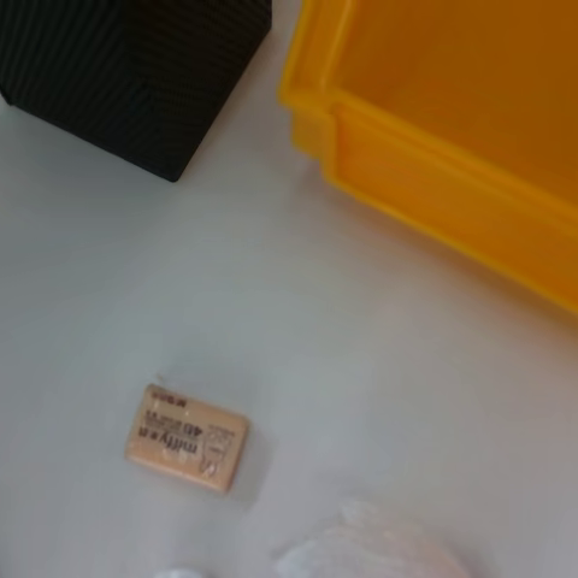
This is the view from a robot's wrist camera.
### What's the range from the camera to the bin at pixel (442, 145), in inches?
Depth: 6.9 inches.

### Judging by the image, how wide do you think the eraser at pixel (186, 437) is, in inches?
0.9 inches or so.

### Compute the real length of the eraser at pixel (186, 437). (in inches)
Approximately 1.3 inches.

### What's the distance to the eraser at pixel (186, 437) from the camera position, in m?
Roughly 0.212 meters from the viewpoint.

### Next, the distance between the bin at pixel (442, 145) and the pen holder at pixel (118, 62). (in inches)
About 3.4 inches.

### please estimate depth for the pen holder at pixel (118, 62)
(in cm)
19.7 centimeters.

